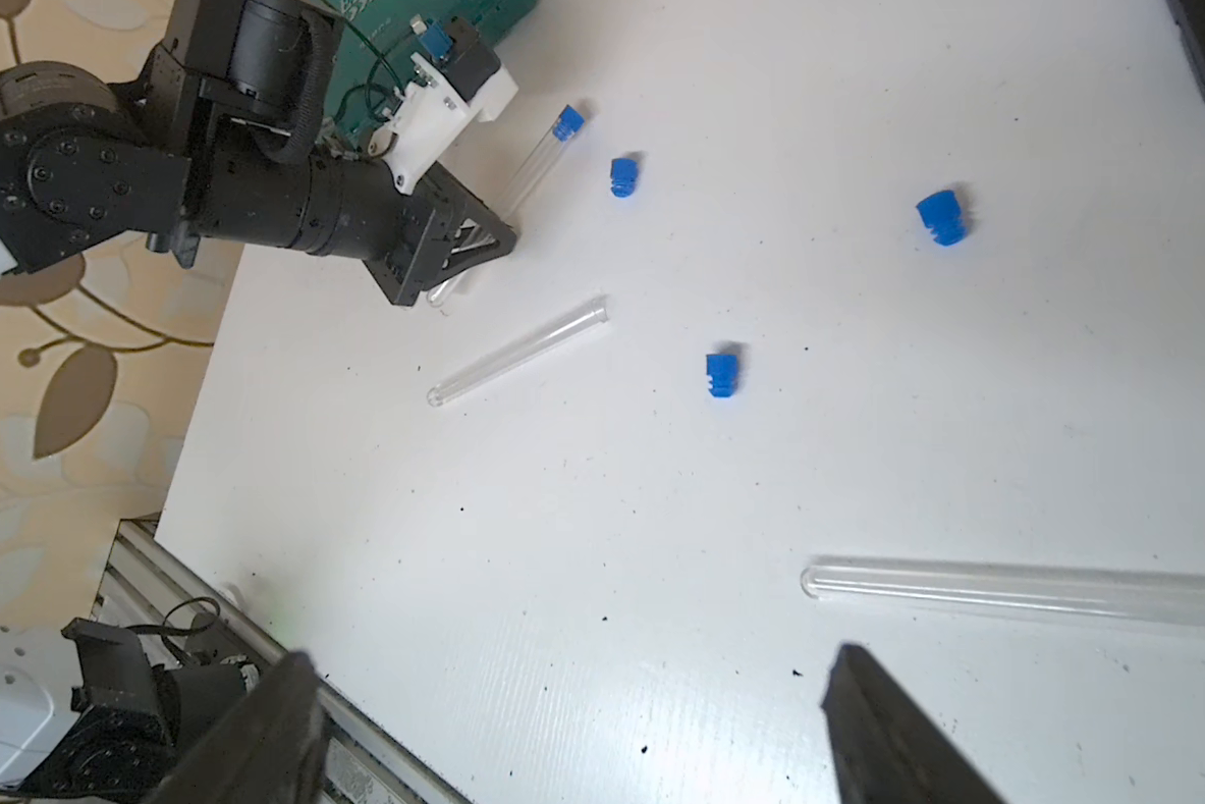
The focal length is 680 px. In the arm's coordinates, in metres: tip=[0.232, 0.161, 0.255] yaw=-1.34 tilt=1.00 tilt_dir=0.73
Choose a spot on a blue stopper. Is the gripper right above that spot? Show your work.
Blue stopper: pixel (938, 210)
Spot straight below the gripper: (921, 625)
Error right in the image ≈ 0.036 m
Error up in the image ≈ 0.162 m
Image right, in the arm's axes = (cos(yaw), sin(yaw)) = (cos(-1.34), sin(-1.34)) = (0.229, -0.973)
Image up, in the arm's axes = (-sin(yaw), cos(yaw)) = (0.973, 0.229)
Move = error right × image right + error up × image up = 0.036 × (0.229, -0.973) + 0.162 × (0.973, 0.229) = (0.166, 0.002) m
Target = tip + move = (0.232, 0.161) + (0.166, 0.002) = (0.398, 0.163) m
Distance to move = √(0.166² + 0.002²) = 0.166 m
Lined up (within 0.02 m)? 0.166 ≥ 0.02, so no
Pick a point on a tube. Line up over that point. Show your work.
Tube: pixel (591, 312)
Spot straight below the gripper: (921, 625)
Error right in the image ≈ -0.158 m
Error up in the image ≈ 0.160 m
Image right, in the arm's axes = (cos(yaw), sin(yaw)) = (cos(-1.34), sin(-1.34)) = (0.229, -0.973)
Image up, in the arm's axes = (-sin(yaw), cos(yaw)) = (0.973, 0.229)
Move = error right × image right + error up × image up = -0.158 × (0.229, -0.973) + 0.160 × (0.973, 0.229) = (0.119, 0.190) m
Target = tip + move = (0.232, 0.161) + (0.119, 0.190) = (0.351, 0.351) m
Distance to move = √(0.119² + 0.190²) = 0.224 m
Already lined up (within 0.02 m)? 0.224 ≥ 0.02, so no
